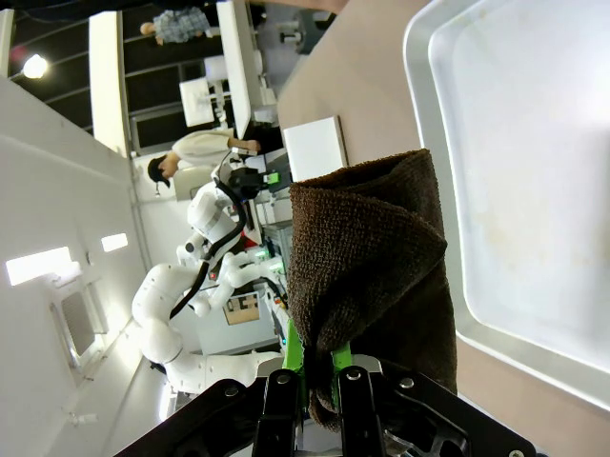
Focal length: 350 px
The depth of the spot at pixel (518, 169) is 26.6 cm.
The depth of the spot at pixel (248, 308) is 332.0 cm.
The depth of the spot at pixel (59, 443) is 158.3 cm.
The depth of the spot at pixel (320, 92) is 68.6 cm.
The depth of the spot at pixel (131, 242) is 454.9 cm.
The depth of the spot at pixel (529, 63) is 21.8 cm.
